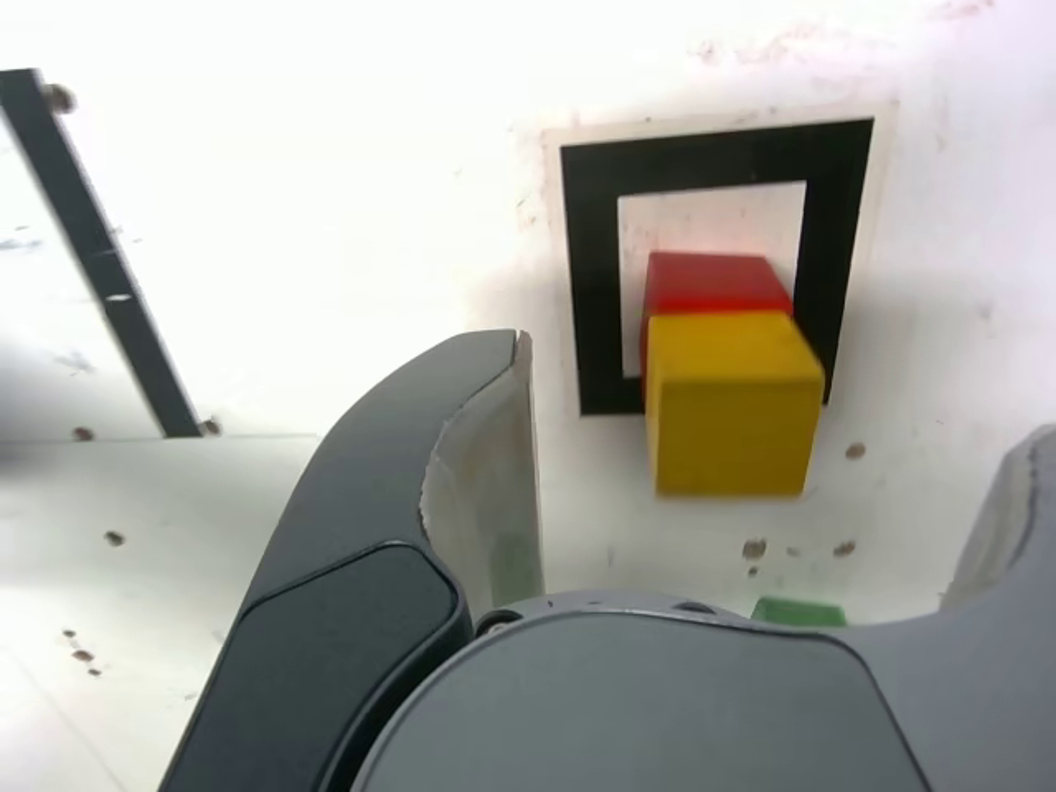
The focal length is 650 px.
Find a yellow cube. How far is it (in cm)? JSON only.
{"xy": [735, 380], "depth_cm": 16.3}
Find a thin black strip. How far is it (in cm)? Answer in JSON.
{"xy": [42, 141], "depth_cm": 22.4}
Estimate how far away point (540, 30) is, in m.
0.193
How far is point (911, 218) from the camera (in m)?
0.212
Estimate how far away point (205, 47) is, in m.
0.204
